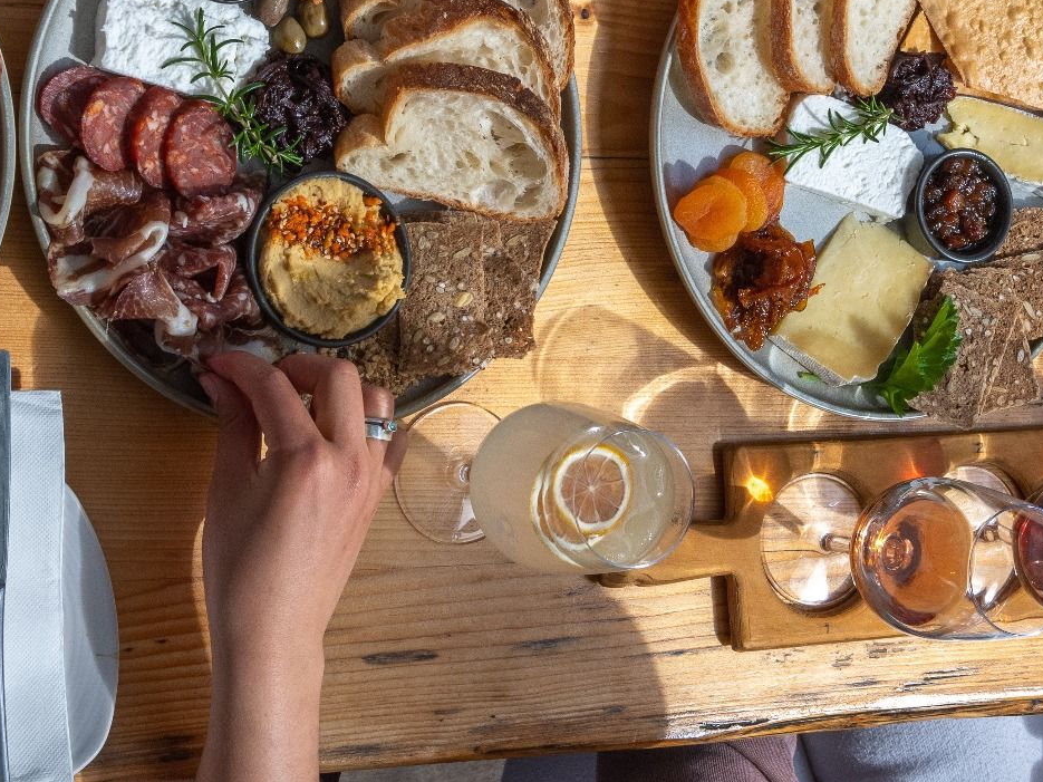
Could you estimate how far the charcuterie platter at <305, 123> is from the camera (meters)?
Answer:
0.789 m.
